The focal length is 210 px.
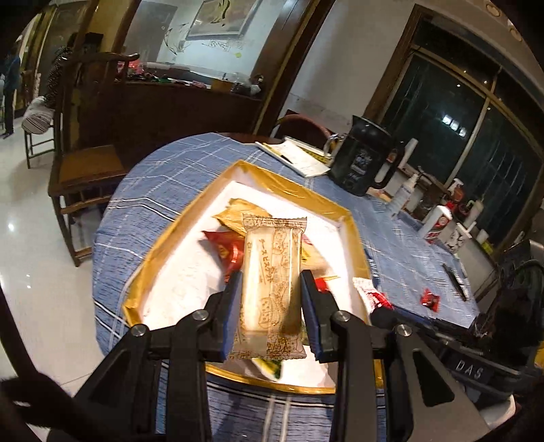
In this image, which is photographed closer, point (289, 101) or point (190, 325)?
point (190, 325)

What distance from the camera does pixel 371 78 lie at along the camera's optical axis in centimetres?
133.1

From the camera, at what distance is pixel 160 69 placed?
0.953 meters

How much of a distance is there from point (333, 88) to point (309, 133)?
0.512 meters

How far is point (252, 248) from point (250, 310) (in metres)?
0.039

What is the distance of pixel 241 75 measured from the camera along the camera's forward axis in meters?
1.321

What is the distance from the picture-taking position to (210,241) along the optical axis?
0.237m

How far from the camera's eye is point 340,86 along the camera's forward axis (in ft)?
4.995

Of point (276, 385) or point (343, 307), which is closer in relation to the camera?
point (276, 385)

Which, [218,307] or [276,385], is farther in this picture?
[276,385]

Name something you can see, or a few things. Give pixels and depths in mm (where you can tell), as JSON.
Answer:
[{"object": "phone", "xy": [456, 277]}, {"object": "gold-rimmed white tray", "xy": [163, 244], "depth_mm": 166}, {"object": "black kettle", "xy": [360, 166], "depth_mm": 575}, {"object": "wooden chair", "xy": [85, 159]}, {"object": "long beige biscuit packet", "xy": [272, 282], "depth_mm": 117}]

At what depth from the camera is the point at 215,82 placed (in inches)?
47.10

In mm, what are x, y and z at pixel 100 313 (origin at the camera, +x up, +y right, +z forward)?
(-80, -152, 129)

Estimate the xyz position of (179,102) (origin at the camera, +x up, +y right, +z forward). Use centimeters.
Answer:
(74.9, -55.3, 104.4)

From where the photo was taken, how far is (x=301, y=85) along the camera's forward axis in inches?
67.59

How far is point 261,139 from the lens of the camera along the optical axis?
71.6 cm

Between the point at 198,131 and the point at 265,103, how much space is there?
663 mm

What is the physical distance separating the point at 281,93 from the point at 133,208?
1.860m
